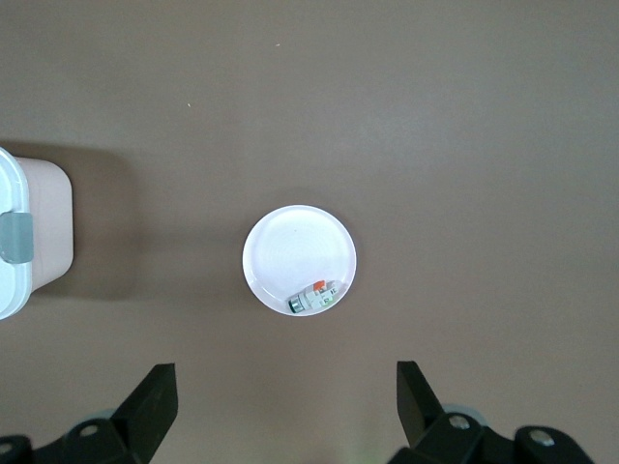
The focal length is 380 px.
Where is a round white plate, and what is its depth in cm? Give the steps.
Location: (290, 246)
Edge pixels: (259, 220), (339, 300)
Apparent size = sqrt((339 - 259)^2 + (300 - 220)^2) = 113 px
Physical size ≈ 18.5 cm
Distance from the camera = focal length * physical size / apparent size = 380 * 18.5 / 113 = 62.2 cm
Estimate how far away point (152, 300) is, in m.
0.645
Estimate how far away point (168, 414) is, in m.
0.142
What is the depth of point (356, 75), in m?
0.580
